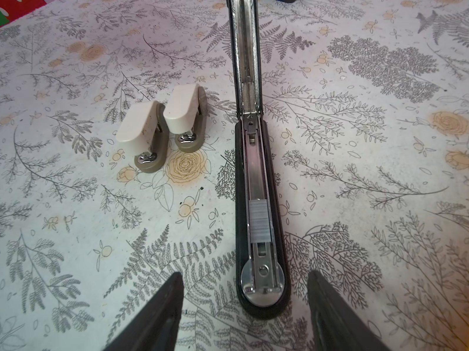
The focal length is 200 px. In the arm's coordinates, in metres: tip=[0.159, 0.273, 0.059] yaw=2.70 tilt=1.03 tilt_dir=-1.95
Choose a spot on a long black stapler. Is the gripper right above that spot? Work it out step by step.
Long black stapler: pixel (258, 170)
Spot straight below the gripper: (248, 286)
Error right in the picture ≈ 0.011 m
Error up in the picture ≈ 0.071 m
Picture right, in the arm's axes = (cos(yaw), sin(yaw)) = (cos(2.70), sin(2.70)) = (-0.904, 0.427)
Picture up, in the arm's axes = (-sin(yaw), cos(yaw)) = (-0.427, -0.904)
Move = error right × picture right + error up × picture up = 0.011 × (-0.904, 0.427) + 0.071 × (-0.427, -0.904) = (-0.040, -0.059) m
New position = tip + move = (0.159, 0.273) + (-0.040, -0.059) = (0.119, 0.214) m
Length of the move = √((-0.040)² + (-0.059)²) = 0.071 m
Lined up (within 0.02 m)? 0.071 ≥ 0.02, so no
